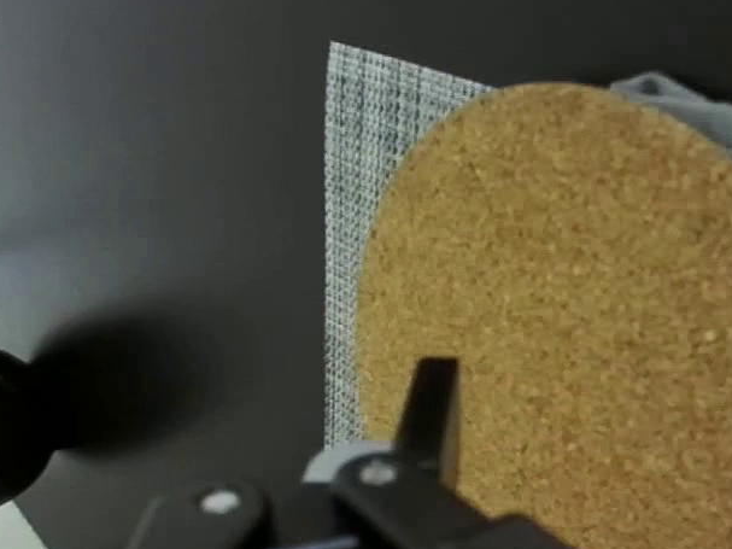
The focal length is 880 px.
From the lens, the point at column 308, row 6 is about 28.3 centimeters away.
In this image, the depth of the point at column 448, row 48 is roughly 23.6 centimeters.
Depth-wise, of the point at column 599, row 220 and the point at column 160, row 519, the nearer is the point at column 160, row 519.
Between the round cork disc at pixel column 634, row 334 and the point at column 23, row 139, the greater distance from the camera belongs to the point at column 23, row 139.
Of the point at column 493, row 141 and the point at column 285, row 51, the more distant from the viewpoint is the point at column 285, row 51.
The distance of the point at column 285, row 51 from the round cork disc at pixel column 634, row 334 is about 17.1 centimeters.
